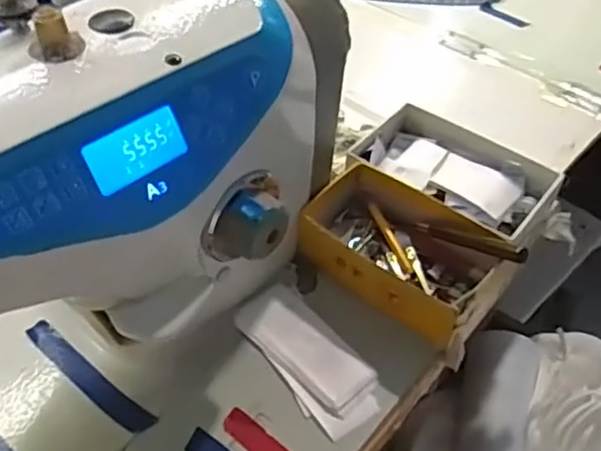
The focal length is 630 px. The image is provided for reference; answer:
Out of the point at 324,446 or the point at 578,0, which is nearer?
the point at 324,446

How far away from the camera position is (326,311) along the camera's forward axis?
1.605ft

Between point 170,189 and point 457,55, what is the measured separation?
1.818ft

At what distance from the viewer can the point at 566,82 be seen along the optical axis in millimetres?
741

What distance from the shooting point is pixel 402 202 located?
0.520m

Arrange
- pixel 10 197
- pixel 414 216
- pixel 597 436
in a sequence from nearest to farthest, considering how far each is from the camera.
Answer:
1. pixel 10 197
2. pixel 414 216
3. pixel 597 436

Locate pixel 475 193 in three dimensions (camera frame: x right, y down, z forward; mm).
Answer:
(147, -27, 528)

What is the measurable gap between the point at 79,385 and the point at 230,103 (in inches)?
8.99

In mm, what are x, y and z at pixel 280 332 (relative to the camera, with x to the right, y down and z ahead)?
(-14, 78, 463)

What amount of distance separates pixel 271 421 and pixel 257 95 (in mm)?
214

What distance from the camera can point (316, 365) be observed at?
0.445 m

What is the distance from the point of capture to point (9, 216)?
0.288 metres

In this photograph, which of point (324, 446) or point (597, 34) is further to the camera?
point (597, 34)

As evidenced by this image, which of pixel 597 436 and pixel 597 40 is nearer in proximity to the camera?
pixel 597 436

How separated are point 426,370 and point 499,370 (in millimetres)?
246

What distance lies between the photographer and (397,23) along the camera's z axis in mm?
824

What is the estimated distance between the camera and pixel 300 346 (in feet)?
1.490

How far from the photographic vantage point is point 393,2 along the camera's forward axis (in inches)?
33.89

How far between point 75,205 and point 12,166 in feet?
0.110

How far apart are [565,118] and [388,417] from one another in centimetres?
43.3

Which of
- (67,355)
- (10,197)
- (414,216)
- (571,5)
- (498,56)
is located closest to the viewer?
(10,197)

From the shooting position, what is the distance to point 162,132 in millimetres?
333

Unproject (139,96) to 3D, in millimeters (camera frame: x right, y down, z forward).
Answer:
(-80, -64, 319)
